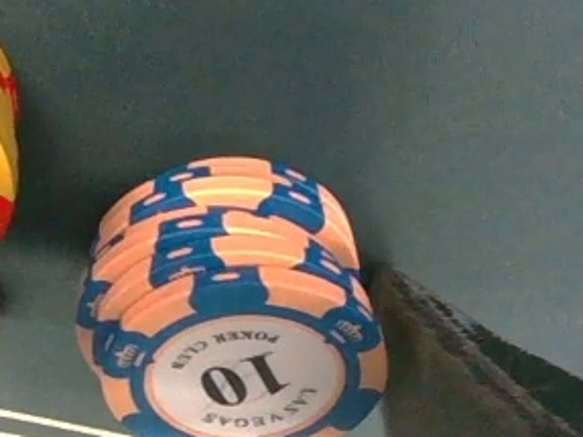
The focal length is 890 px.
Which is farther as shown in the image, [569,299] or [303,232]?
[569,299]

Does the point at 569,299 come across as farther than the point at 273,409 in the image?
Yes

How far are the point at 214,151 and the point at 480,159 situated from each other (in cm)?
4.0

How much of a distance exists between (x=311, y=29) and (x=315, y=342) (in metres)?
0.042

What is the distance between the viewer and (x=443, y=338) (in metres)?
0.114

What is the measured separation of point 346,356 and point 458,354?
19mm

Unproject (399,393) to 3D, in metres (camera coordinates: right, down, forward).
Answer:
(0.015, 0.024, 0.128)

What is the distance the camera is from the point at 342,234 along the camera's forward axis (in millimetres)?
131

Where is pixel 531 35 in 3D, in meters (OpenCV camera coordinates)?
(0.032, -0.025, 0.123)

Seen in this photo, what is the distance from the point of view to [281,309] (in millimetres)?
116

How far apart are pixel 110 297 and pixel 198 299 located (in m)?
0.014

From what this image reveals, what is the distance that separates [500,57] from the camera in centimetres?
12.5

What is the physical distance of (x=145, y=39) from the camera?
11.7 cm

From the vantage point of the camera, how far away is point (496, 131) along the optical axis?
0.133 m

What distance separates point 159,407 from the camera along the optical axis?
12.5 centimetres

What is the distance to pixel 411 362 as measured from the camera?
0.121 metres

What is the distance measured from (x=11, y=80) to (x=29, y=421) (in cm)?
8.1

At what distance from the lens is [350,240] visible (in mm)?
136

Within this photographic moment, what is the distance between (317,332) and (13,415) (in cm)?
7.9

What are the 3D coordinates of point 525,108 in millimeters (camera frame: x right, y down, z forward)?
(33, -16, 131)

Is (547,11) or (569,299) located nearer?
(547,11)
